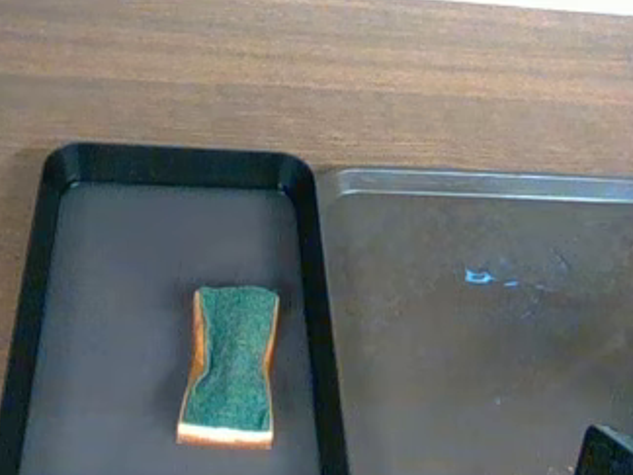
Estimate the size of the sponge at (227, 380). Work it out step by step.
Real span ≈ 9.7 cm
Endpoints: (223, 446), (233, 286)
Span in pixels = sqrt((233 - 223)^2 + (446 - 286)^2) = 160 px
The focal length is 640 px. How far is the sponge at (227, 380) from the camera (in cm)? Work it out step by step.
Distance from the camera = focal length * real span / span in pixels = 640 * 9.7 / 160 = 38.8 cm
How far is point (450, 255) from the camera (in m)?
0.482
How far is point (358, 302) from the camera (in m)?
0.447
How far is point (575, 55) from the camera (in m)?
0.652
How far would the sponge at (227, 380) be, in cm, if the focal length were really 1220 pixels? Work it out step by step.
Distance from the camera = focal length * real span / span in pixels = 1220 * 9.7 / 160 = 74.0 cm
